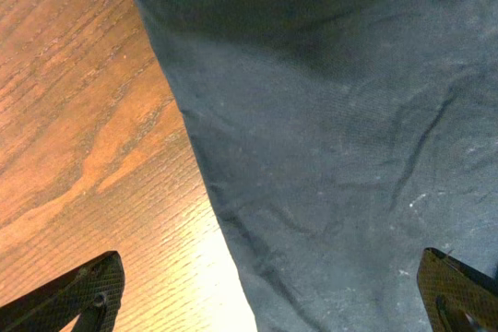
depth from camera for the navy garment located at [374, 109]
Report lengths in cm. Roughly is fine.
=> 17 centimetres
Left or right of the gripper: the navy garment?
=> right
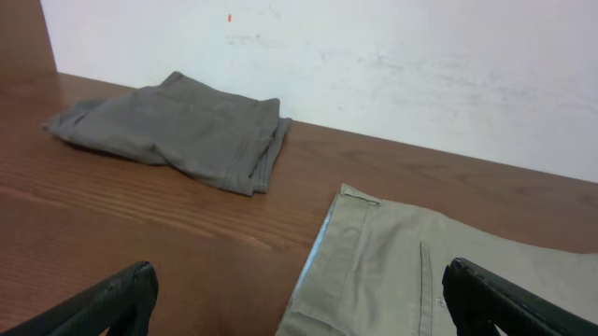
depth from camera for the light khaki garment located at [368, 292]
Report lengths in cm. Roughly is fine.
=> 29 centimetres
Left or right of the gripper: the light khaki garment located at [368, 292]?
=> right
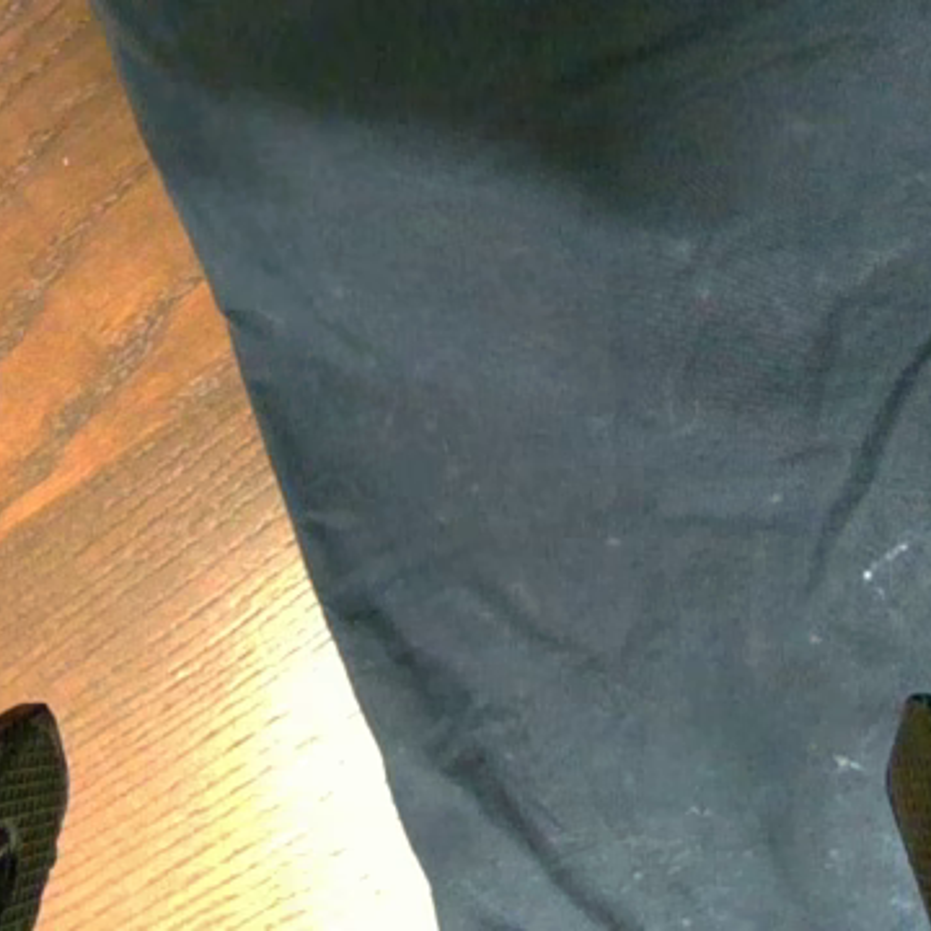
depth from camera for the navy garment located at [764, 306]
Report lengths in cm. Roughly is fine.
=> 17 centimetres
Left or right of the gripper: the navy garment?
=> right
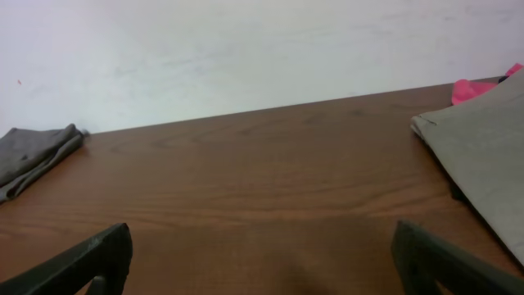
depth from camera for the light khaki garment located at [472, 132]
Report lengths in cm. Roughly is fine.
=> 34 centimetres
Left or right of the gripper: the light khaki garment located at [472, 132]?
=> right
